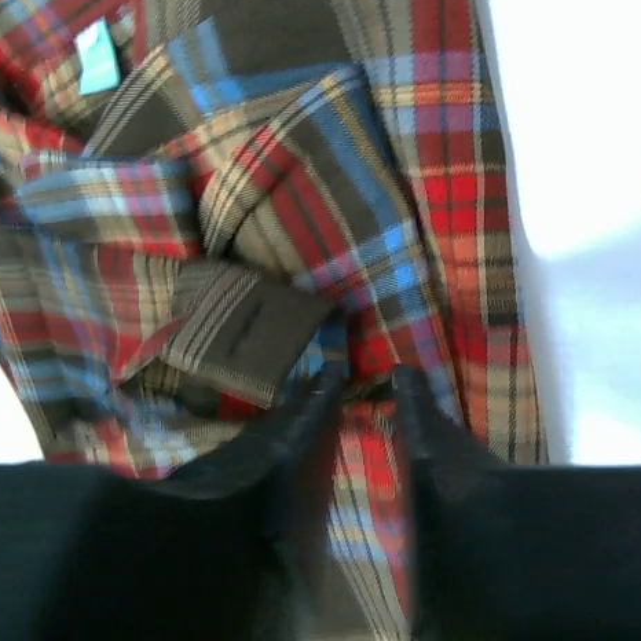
How far off is the small teal neck tag at (96, 58) from the hand's fingertips? I need it in centimetres. No need to be exact. Return JSON.
Answer:
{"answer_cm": 19}
Is the plaid shirt at (444, 215) within 1 cm of the gripper's line of approach? Return JSON.
Answer:
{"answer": false}
how far do the fingers have to go forward to get to the plaid shirt at (444, 215)
I need it in centimetres. No need to be exact. Return JSON.
Answer:
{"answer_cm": 5}
